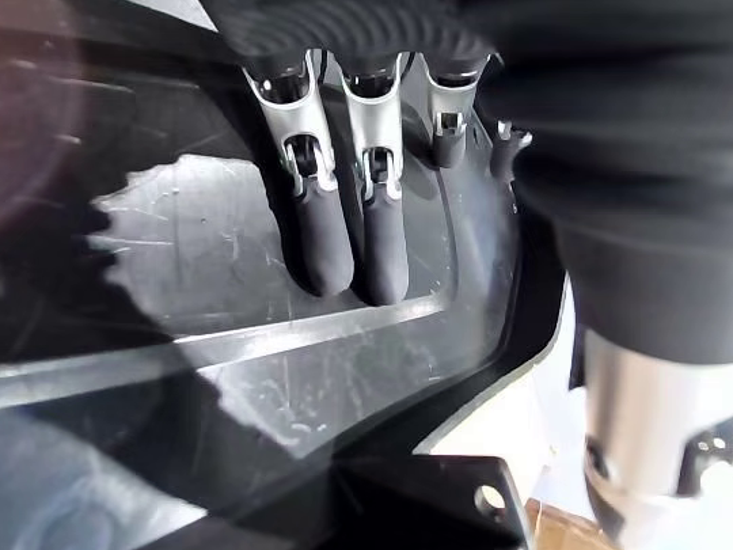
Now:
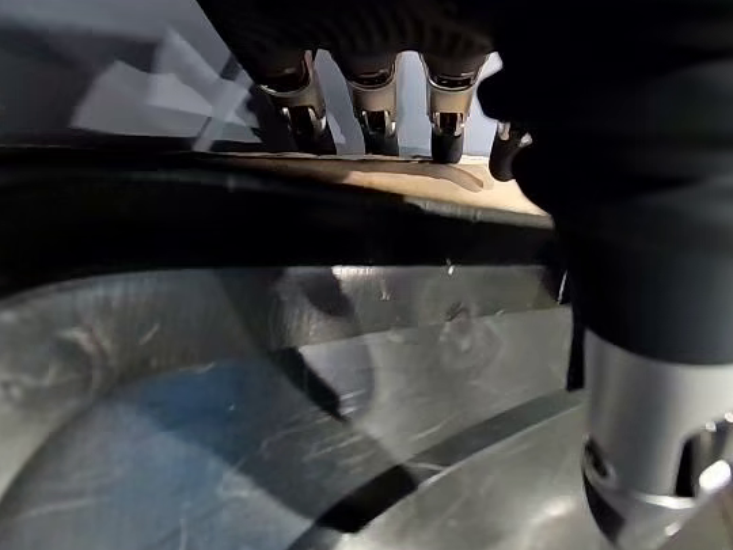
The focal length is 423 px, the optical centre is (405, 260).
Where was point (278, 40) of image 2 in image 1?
on the gripper
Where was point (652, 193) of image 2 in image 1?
on the gripper
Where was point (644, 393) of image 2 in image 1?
on the gripper
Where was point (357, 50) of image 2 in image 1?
on the gripper
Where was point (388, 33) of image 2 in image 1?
on the gripper
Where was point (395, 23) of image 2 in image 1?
on the gripper
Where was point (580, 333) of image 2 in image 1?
on the gripper
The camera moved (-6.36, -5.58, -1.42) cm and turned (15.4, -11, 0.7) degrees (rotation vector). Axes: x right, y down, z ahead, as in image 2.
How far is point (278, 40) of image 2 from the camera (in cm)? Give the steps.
Same point in image 1: it moves with the camera, so can't triangulate
Depth by eye ~ 8.7 cm
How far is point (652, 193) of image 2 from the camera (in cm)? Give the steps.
Same point in image 1: it moves with the camera, so can't triangulate
Depth by eye ~ 5.4 cm
